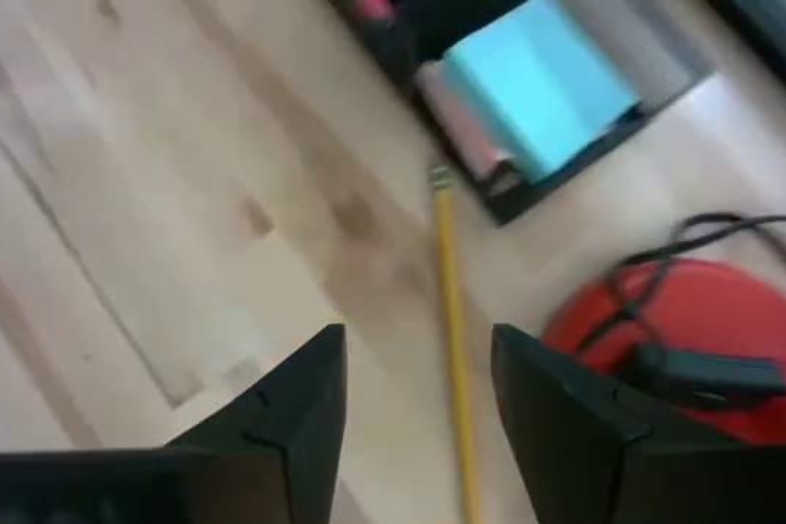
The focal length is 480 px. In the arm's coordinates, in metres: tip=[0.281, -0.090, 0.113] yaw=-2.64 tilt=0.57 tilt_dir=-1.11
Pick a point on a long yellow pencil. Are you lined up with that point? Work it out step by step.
Long yellow pencil: pixel (452, 346)
Going straight down, the gripper lands at: (401, 353)
Offset right in the image ≈ 0.026 m
Offset up in the image ≈ 0.003 m
Image right, in the arm's axes = (cos(yaw), sin(yaw)) = (cos(-2.64), sin(-2.64)) = (-0.877, -0.481)
Image up, in the arm's axes = (-sin(yaw), cos(yaw)) = (0.481, -0.877)
Move = offset right * image right + offset up * image up = 0.026 * (-0.877, -0.481) + 0.003 * (0.481, -0.877) = (-0.021, -0.015) m
New position = tip + move = (0.281, -0.090) + (-0.021, -0.015) = (0.260, -0.105) m
Distance to move = sqrt((-0.021)^2 + (-0.015)^2) = 0.026 m
Lined up (within 0.02 m)? 0.026 >= 0.02, so no
